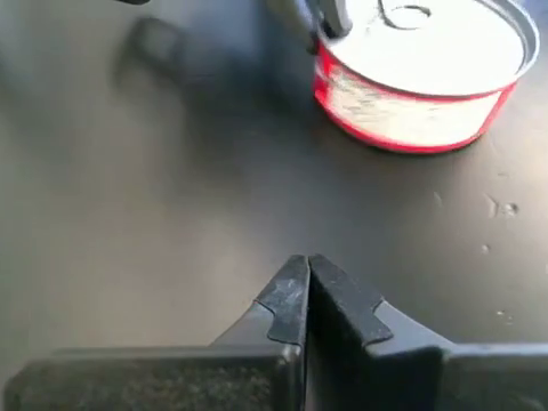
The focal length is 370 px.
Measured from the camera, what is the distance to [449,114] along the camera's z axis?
13.5cm

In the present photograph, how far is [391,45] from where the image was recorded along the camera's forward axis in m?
0.145

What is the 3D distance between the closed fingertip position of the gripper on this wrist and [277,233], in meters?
0.026

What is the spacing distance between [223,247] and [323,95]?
80mm

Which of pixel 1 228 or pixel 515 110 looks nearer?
pixel 1 228

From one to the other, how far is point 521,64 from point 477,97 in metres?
0.027

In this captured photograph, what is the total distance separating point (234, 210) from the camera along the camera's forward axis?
13.7cm

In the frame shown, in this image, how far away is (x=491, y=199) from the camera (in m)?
0.138

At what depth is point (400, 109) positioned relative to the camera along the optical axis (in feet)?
0.450

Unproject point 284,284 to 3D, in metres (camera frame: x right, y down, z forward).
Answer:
(0.002, 0.018, 0.082)

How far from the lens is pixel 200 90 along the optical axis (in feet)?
0.567

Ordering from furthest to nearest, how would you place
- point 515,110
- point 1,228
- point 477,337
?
1. point 515,110
2. point 1,228
3. point 477,337

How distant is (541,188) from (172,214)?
140mm

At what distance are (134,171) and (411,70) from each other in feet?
0.371

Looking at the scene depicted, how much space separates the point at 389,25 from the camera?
0.152 metres

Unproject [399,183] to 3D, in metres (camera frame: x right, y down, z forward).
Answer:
(0.048, -0.009, 0.142)

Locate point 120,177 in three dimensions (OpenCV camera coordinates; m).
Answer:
(-0.061, -0.011, 0.146)

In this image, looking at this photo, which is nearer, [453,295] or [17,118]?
[453,295]

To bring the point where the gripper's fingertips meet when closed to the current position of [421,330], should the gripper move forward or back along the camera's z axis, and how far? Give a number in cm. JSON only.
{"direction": "back", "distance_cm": 4.6}

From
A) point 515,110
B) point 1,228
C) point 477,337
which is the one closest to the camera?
point 477,337

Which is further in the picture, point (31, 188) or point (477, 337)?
point (31, 188)

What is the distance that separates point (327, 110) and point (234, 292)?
8.8 centimetres

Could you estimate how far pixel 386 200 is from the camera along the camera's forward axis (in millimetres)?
138

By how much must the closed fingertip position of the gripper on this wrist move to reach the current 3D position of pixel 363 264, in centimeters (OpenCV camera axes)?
(1.9, 0.1, 1.5)

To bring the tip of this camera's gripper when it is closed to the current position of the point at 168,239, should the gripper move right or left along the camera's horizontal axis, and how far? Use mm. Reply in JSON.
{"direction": "left", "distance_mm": 48}

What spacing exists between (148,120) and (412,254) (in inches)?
4.77

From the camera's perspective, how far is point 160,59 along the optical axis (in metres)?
0.186
